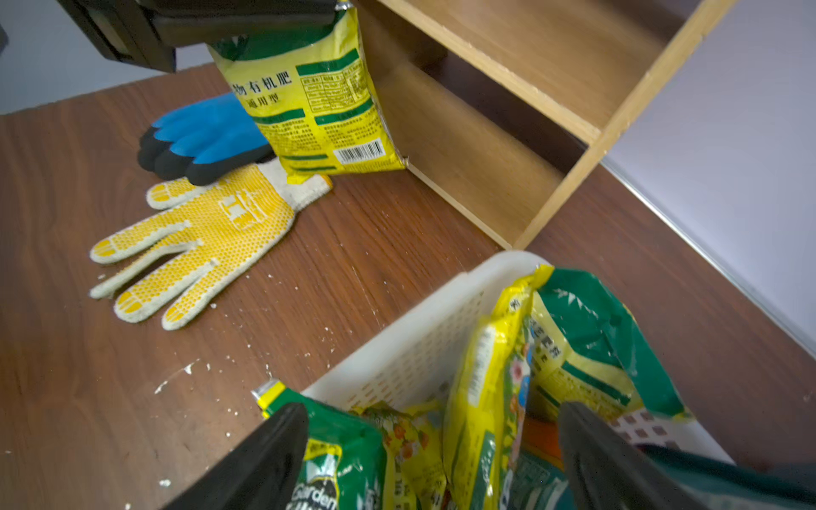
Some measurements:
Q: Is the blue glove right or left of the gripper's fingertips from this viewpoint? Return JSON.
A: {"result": "left"}
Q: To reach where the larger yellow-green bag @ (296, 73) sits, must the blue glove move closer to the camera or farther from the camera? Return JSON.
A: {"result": "closer"}
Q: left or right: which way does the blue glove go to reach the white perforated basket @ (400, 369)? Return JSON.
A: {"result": "right"}
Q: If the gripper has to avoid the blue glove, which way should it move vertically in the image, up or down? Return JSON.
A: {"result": "down"}
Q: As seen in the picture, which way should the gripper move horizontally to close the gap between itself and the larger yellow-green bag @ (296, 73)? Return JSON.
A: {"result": "left"}
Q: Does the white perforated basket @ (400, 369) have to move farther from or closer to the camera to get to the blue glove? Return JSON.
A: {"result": "farther"}
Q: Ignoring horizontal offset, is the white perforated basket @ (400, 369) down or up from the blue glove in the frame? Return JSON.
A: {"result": "down"}
